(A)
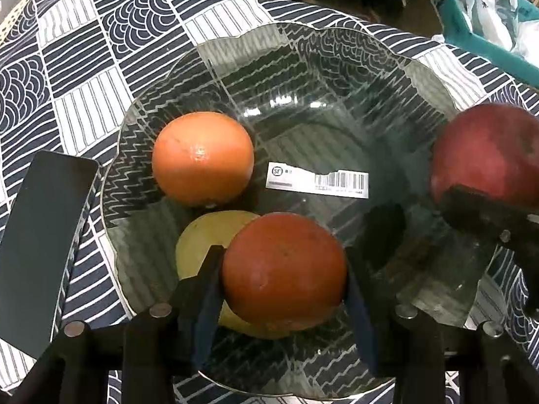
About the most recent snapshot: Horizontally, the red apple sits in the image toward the right.
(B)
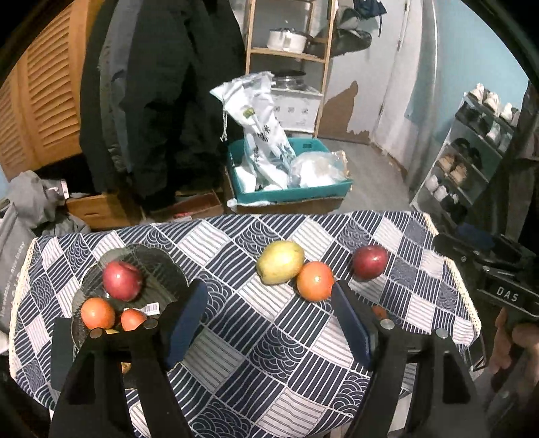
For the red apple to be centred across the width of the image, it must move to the right.
